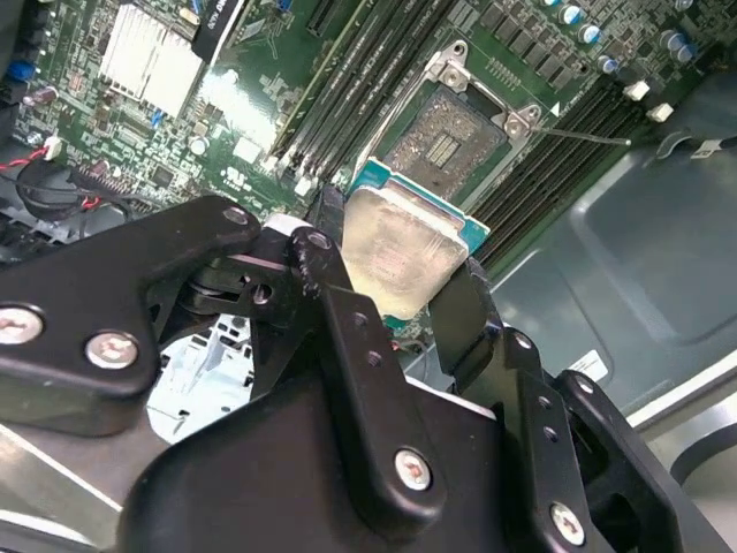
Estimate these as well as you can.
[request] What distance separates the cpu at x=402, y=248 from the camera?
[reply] Approximately 14.6 cm
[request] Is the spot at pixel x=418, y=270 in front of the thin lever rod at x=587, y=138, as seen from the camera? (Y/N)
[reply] Y
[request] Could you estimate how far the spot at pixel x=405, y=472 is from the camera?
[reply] Approximately 6.1 cm
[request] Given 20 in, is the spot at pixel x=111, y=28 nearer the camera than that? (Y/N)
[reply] Y
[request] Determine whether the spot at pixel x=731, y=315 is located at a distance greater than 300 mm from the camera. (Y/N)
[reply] N
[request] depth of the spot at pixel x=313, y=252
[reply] Approximately 10.6 cm
